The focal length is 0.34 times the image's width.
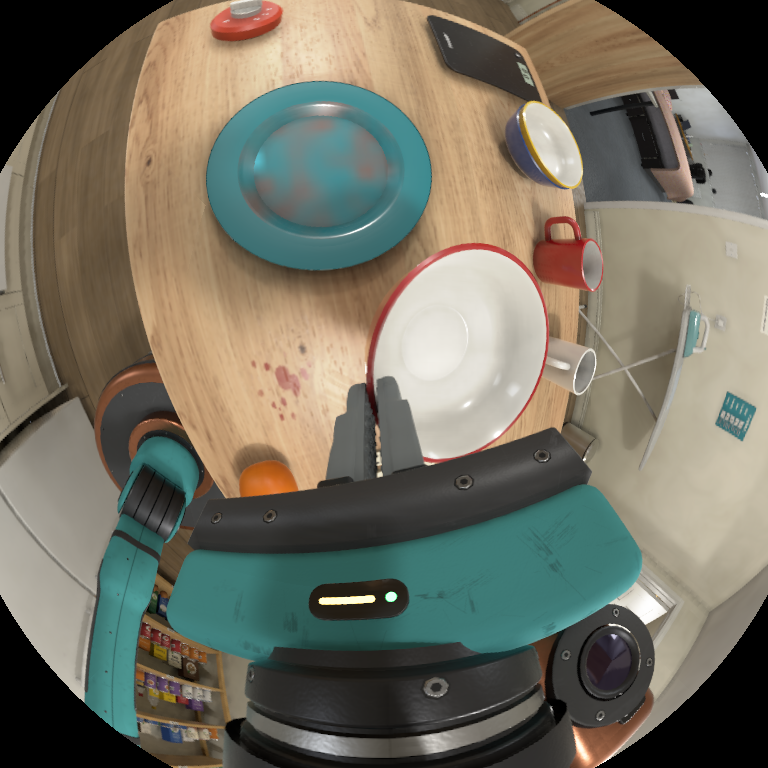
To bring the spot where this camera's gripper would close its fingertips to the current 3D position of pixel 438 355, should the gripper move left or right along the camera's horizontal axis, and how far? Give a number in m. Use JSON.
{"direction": "right", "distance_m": 0.049}

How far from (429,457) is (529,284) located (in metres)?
0.14

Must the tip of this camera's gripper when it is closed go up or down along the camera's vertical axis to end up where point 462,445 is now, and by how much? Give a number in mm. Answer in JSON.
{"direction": "down", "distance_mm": 41}

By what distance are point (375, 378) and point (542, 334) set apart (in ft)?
0.43

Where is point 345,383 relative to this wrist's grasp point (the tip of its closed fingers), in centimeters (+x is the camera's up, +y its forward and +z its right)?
(0.7, 15.7, -4.0)

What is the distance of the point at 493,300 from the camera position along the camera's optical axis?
189 millimetres

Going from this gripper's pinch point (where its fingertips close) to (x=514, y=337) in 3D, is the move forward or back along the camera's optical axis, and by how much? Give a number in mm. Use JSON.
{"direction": "forward", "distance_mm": 46}

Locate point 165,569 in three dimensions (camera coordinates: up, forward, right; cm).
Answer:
(-135.4, 110.3, -159.5)

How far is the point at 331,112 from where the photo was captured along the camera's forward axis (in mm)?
174

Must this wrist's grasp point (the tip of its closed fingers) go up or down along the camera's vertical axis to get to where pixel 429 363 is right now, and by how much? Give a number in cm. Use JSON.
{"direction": "up", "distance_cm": 2.3}

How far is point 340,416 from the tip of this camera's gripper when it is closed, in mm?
36

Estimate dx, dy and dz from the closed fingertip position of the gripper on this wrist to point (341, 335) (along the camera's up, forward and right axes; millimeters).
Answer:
(60, 134, -42)

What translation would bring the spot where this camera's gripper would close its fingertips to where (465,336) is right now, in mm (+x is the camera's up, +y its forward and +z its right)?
(46, 58, 73)

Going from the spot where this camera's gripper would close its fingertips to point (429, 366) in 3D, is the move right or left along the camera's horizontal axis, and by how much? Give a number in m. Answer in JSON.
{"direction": "right", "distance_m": 0.041}

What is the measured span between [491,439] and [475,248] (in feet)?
0.46

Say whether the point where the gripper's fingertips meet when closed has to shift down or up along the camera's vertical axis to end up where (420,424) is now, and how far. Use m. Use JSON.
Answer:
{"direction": "down", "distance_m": 0.025}

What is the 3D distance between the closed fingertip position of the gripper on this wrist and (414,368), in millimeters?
62

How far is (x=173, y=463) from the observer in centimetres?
44.4

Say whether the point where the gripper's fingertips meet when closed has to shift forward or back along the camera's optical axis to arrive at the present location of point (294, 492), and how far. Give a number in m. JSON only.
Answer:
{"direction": "back", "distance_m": 0.086}

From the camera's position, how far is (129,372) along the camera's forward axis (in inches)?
17.08
